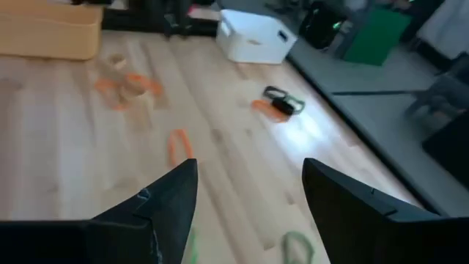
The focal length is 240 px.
1. If a marble started at the yellow basket at <47, 29> and rolled straight toward the right edge of the photo, would it cross the photo's centre line?
Yes.
2. The yellow basket at <47, 29> would end up on which side, left or right, if the picture were turned through 180°?
Right.
